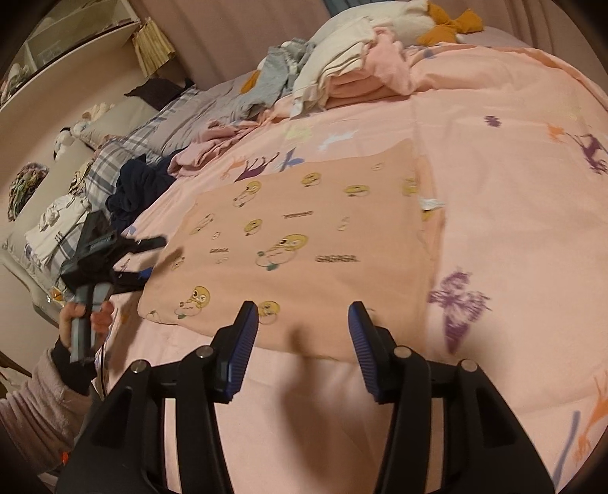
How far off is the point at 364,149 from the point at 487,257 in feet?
0.703

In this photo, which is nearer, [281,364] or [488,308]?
[488,308]

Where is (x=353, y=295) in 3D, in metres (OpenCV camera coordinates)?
(0.035, 0.034, 0.164)

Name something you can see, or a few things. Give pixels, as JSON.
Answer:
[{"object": "pink bedspread", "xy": [513, 228]}, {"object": "plush duck", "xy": [439, 21]}]

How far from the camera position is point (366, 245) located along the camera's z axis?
18.5 cm

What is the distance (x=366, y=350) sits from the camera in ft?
0.279

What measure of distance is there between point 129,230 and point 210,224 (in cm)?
44.7

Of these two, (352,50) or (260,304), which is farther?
(352,50)

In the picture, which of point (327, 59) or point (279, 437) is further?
point (327, 59)

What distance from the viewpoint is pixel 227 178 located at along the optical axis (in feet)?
1.397

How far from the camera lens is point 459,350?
0.111m

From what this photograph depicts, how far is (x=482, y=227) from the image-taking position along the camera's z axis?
151 millimetres

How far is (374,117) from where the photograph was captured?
33.4cm

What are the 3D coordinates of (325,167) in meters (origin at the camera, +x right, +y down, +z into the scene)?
(0.025, -0.099, 0.275)

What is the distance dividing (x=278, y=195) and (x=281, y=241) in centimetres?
7.8

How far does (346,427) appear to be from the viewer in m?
0.109

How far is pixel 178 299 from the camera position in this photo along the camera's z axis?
246mm

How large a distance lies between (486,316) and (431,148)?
207mm
